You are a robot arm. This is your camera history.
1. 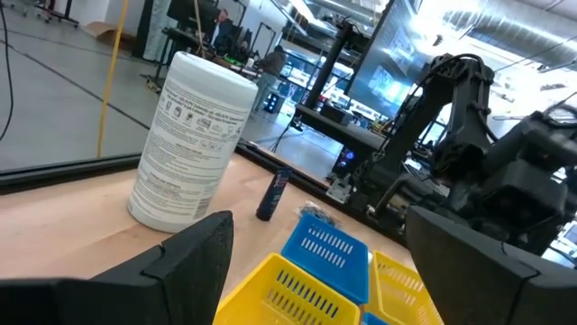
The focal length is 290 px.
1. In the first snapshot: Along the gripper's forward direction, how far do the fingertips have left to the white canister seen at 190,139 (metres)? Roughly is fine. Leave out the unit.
0.22
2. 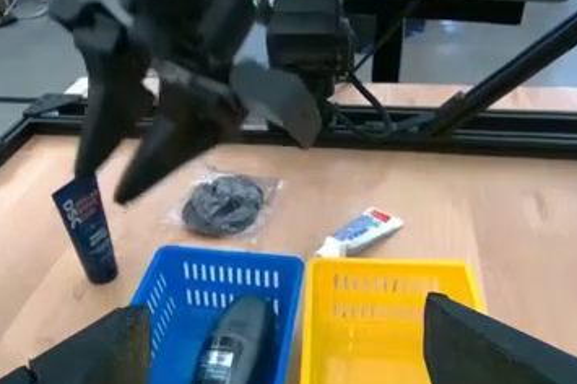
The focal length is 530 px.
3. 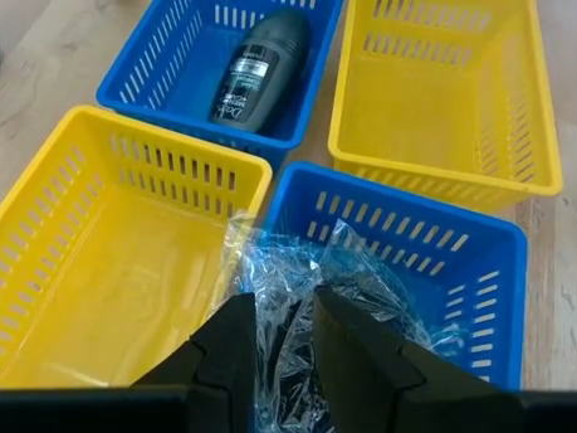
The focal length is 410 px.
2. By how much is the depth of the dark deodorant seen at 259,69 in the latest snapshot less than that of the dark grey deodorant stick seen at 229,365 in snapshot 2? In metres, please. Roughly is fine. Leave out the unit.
0.09
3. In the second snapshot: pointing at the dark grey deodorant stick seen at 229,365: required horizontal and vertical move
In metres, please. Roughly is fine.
left 0.01, down 0.15
